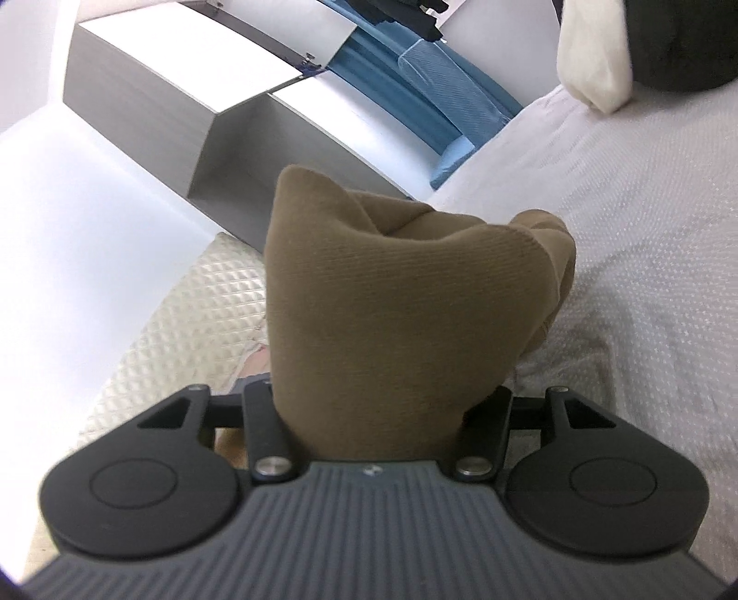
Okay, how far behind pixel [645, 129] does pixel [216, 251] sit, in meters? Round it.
1.06 metres
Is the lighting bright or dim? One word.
Bright
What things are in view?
A black gripper, a brown cloth, a light grey fabric surface, grey and white cabinets, blue fabric, a cream quilted panel, and some black and off-white items at the top right.
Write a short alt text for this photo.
A black gripper holds a crumpled brown cloth above a light grey fabric surface, with the view tilted.
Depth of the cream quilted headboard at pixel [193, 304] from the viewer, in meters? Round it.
1.15 metres
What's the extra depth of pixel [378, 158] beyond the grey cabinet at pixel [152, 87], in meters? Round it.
0.63 metres
